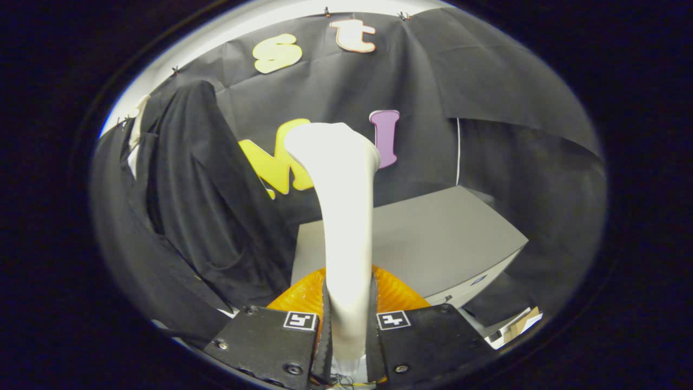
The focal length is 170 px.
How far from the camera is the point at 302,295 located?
87 millimetres

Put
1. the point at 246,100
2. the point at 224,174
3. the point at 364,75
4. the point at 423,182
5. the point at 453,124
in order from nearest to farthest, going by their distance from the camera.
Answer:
the point at 224,174 < the point at 246,100 < the point at 364,75 < the point at 453,124 < the point at 423,182

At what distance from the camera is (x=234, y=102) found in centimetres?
44.6

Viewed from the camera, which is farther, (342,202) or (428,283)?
(428,283)

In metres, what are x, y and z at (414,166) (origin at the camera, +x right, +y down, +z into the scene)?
(0.317, -0.181, 0.821)

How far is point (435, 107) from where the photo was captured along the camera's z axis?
0.630 m

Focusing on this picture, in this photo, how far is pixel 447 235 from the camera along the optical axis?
0.346m

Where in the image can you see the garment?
(201,190)

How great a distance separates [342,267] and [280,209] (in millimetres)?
672

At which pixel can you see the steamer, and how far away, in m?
(343, 217), 0.124 m

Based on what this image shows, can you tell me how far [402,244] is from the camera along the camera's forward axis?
0.357 m

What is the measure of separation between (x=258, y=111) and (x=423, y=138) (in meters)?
0.724

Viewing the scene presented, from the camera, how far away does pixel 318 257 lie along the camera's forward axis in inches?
14.40

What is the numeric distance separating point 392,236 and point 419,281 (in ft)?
0.481

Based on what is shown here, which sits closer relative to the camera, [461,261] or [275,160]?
[461,261]

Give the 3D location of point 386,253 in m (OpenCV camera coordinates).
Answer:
(0.073, 0.133, 0.341)

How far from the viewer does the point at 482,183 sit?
2.137 feet

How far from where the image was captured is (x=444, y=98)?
56.8 cm

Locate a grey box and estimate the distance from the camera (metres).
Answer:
(433, 238), 0.350 metres

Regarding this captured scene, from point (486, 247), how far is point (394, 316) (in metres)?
0.350
